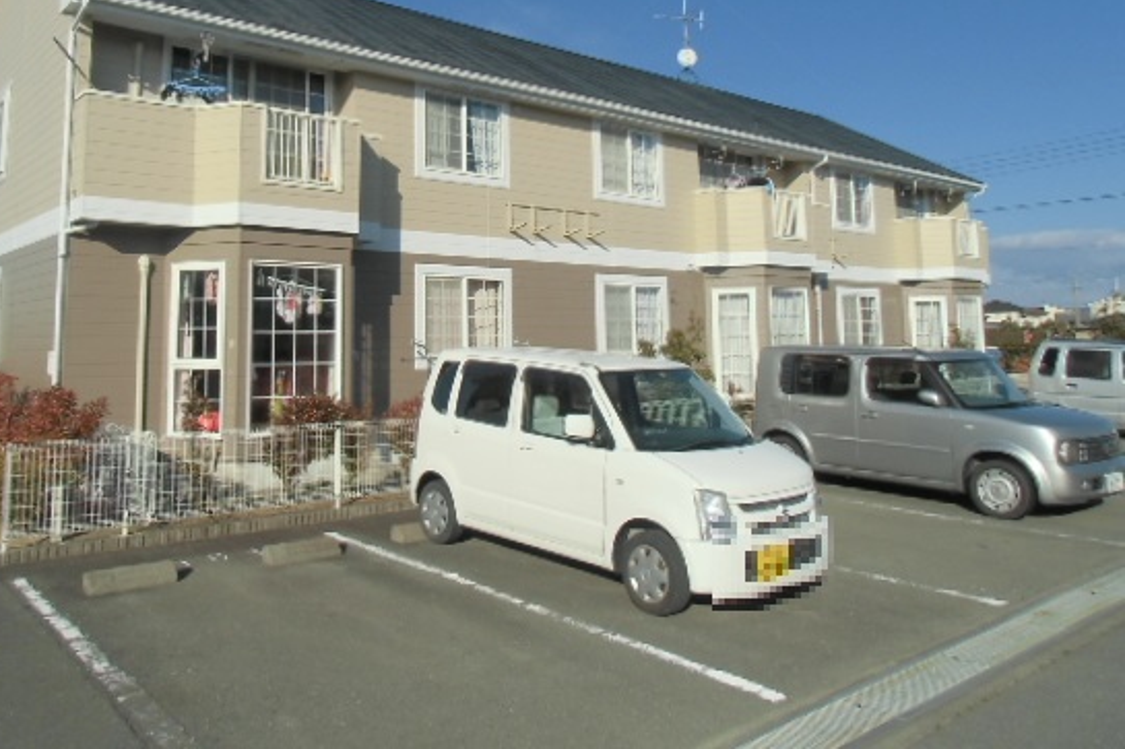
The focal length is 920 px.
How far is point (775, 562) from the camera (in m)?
5.468
